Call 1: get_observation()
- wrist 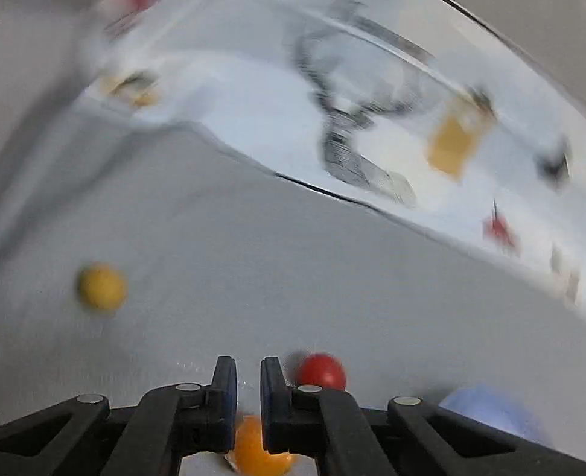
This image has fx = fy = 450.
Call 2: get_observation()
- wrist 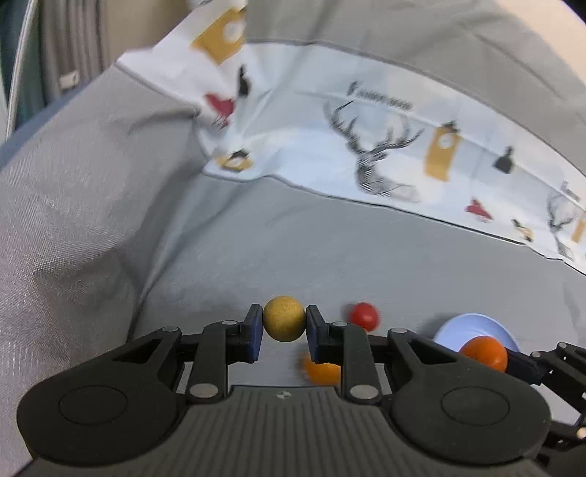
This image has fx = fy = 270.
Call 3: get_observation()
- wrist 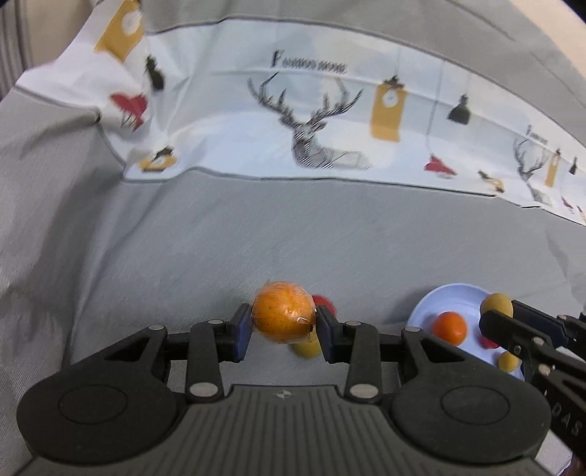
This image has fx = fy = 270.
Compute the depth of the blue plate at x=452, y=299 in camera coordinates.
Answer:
Around 0.268 m
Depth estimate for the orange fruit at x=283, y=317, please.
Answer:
Around 0.140 m
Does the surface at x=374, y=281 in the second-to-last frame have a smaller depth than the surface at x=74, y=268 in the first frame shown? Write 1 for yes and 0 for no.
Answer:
0
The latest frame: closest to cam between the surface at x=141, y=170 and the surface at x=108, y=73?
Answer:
The surface at x=108, y=73
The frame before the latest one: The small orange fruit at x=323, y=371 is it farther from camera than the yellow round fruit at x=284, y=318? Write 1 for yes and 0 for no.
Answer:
1
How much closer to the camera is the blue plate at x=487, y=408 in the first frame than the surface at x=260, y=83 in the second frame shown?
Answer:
0.067 m
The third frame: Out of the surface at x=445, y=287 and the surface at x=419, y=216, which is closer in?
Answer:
The surface at x=445, y=287
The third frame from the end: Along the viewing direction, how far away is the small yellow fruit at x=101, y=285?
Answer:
Around 0.244 m
